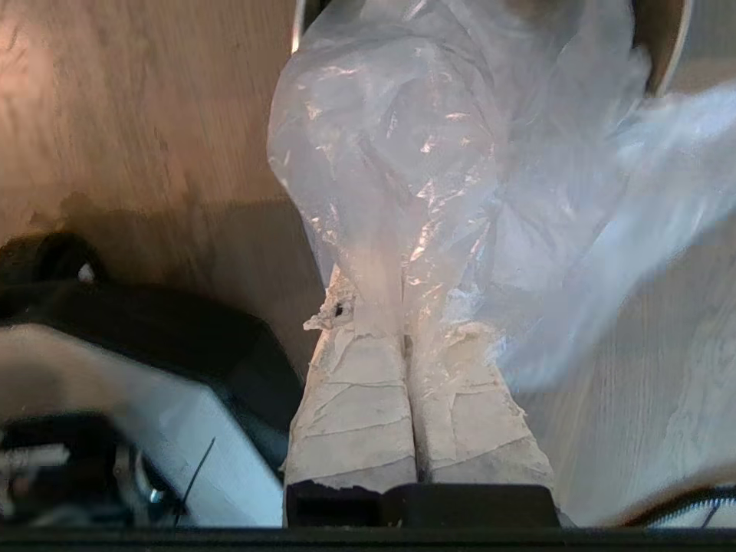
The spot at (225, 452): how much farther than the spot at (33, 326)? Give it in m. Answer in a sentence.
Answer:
I'd say 0.093 metres.
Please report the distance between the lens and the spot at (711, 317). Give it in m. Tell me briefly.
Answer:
0.703 metres or so.
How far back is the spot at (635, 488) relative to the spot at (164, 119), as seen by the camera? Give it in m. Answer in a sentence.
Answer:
I'd say 0.309 metres.
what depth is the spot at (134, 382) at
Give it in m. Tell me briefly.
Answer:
Close to 0.429 metres.
